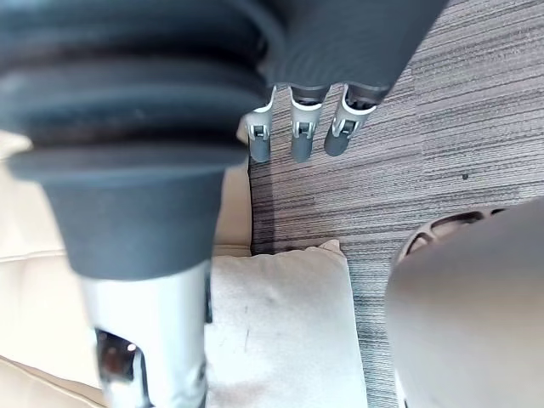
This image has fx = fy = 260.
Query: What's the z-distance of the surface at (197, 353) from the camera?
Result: 6.9 centimeters
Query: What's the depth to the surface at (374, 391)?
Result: 52.4 centimeters
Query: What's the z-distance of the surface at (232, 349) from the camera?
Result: 30.8 centimeters
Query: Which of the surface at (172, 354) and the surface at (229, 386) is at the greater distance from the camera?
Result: the surface at (229, 386)
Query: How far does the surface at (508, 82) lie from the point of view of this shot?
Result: 47.4 centimeters
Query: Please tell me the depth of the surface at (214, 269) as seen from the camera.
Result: 32.2 centimeters
